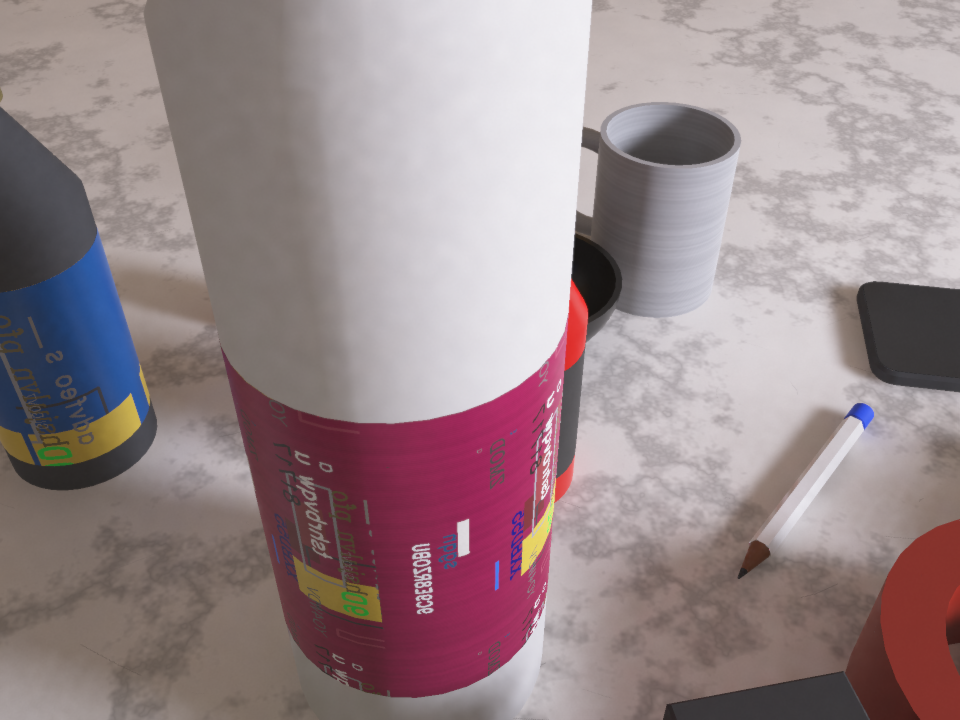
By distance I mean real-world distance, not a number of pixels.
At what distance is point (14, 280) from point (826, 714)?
0.291m

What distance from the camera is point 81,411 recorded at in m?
0.375

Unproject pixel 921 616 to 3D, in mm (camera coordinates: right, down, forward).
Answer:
(137, 80, 296)

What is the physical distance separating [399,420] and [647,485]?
214 millimetres

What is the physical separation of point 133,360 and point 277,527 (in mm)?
174

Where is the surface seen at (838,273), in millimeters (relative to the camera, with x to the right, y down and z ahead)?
(193, -47, 513)

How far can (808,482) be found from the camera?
1.275 ft

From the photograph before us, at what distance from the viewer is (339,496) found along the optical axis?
0.227 m

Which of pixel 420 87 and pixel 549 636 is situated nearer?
pixel 420 87

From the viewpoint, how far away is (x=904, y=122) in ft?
2.111

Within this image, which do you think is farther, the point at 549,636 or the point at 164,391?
the point at 164,391

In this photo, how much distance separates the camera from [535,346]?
0.216 meters

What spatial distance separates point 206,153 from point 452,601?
0.449 ft

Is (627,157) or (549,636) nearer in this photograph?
(549,636)

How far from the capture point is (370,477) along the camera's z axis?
0.722ft

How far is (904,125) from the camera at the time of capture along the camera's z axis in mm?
640

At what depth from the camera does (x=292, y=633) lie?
0.971 feet
